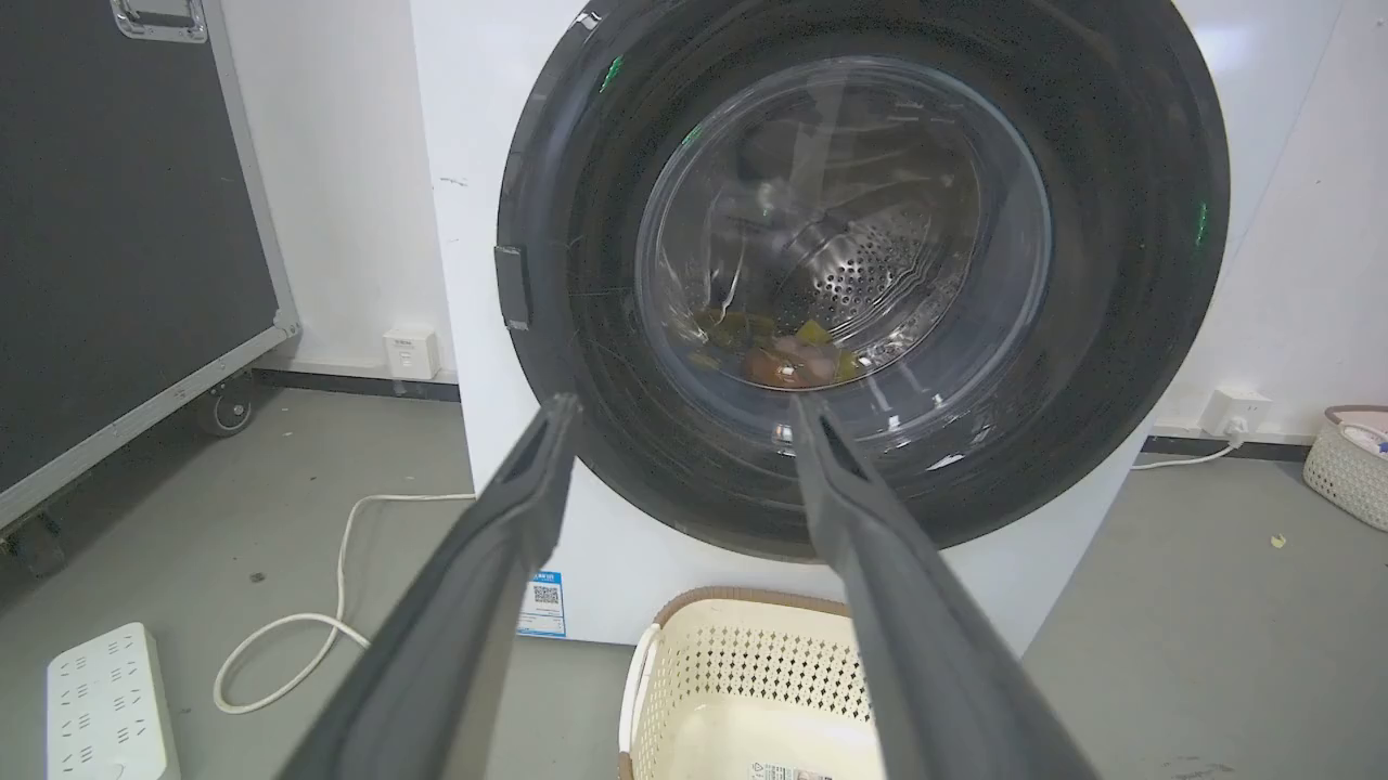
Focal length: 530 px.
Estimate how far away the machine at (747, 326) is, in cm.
38.9
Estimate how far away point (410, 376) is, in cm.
109.3
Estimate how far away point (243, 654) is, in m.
0.61
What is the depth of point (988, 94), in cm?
33.2
